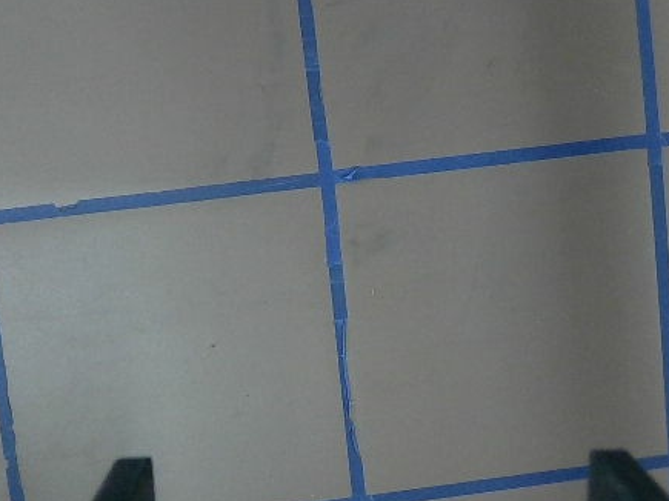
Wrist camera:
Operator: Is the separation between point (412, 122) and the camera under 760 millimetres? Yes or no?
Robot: Yes
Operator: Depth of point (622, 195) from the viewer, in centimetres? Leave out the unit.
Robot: 51.6
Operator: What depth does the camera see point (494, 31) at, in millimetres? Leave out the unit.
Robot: 494
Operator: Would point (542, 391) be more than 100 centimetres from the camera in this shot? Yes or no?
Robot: No
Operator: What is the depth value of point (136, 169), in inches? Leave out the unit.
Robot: 19.2
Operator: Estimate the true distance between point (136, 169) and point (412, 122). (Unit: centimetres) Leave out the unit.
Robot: 19.5
